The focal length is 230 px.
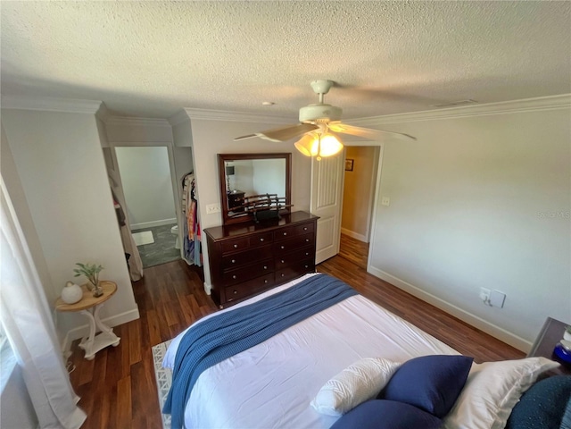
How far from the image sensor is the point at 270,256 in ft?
9.86

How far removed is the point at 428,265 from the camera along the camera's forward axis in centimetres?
291

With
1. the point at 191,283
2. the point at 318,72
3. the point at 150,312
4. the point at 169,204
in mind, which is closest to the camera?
the point at 318,72

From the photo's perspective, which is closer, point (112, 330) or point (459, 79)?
point (459, 79)

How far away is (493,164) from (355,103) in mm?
1478

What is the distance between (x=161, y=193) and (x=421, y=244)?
5487 millimetres

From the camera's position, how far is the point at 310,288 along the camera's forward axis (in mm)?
2111

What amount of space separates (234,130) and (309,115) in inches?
68.3

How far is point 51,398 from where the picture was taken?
1528 mm

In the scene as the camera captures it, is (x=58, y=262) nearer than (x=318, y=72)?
No

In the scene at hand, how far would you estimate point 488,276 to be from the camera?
243 centimetres

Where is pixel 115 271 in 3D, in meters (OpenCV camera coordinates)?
(-1.80, 0.60, 2.46)

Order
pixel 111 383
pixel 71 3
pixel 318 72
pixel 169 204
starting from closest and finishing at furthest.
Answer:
pixel 71 3 < pixel 318 72 < pixel 111 383 < pixel 169 204

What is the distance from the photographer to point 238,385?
1.26 metres

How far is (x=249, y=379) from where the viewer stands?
1298 millimetres

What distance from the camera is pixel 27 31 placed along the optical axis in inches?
31.5

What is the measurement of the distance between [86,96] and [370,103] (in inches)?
91.4

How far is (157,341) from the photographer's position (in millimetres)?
2385

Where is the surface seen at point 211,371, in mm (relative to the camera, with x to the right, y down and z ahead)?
(-431, 905, 1345)

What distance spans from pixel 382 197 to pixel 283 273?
1.76 meters

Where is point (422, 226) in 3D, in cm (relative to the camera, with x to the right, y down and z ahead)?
(171, 15, 291)

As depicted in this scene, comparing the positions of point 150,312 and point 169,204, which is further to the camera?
point 169,204

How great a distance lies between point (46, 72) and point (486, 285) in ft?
12.8
